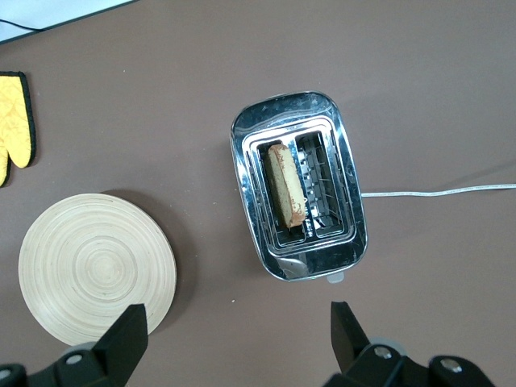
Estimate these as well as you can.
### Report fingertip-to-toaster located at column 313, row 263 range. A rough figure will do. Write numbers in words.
Twenty-seven centimetres.

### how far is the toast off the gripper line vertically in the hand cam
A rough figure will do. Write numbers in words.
Three centimetres up.

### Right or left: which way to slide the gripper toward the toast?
Right.

